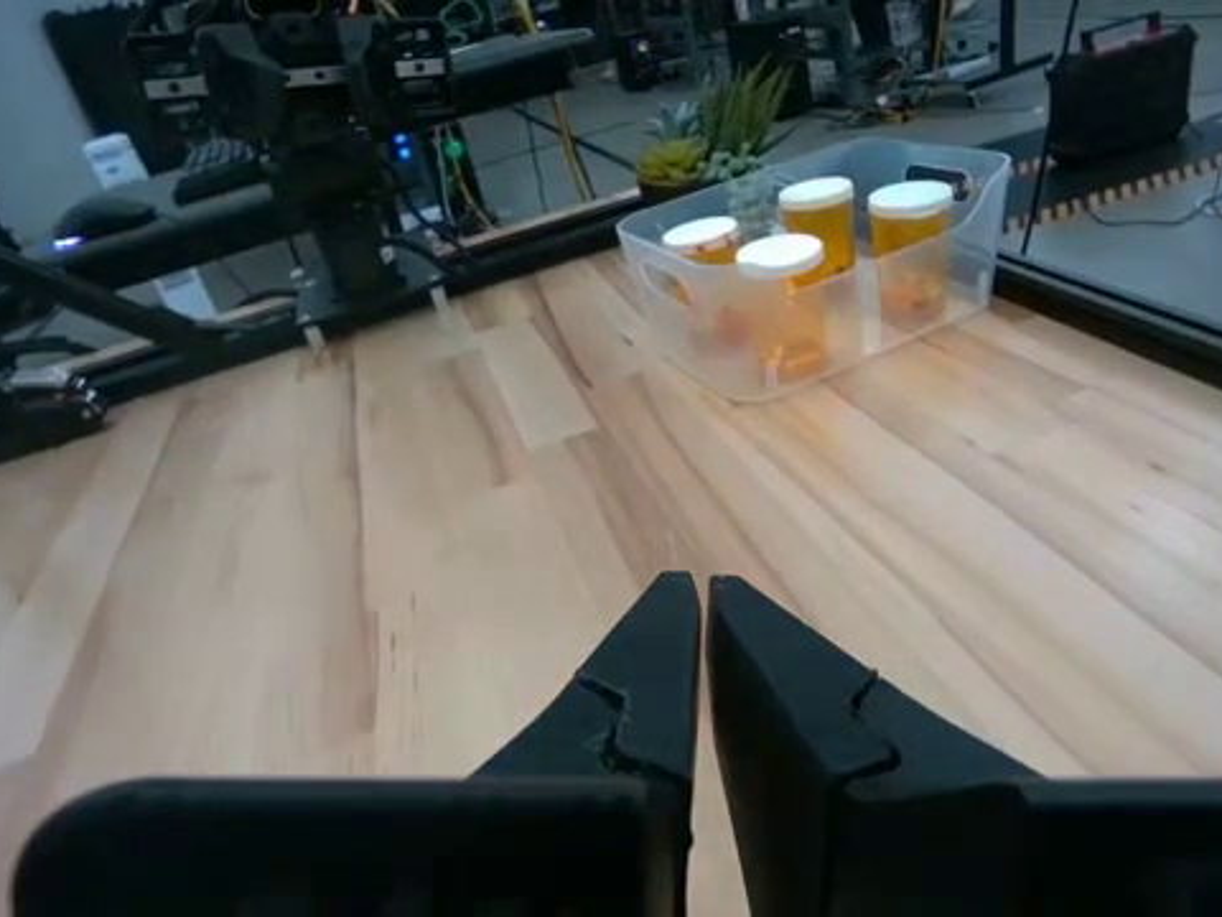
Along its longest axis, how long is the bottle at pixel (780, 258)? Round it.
roughly 8 cm
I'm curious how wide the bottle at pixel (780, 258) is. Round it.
roughly 4 cm
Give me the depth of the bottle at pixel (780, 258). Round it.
roughly 43 cm
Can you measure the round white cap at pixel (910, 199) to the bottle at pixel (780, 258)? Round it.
roughly 9 cm
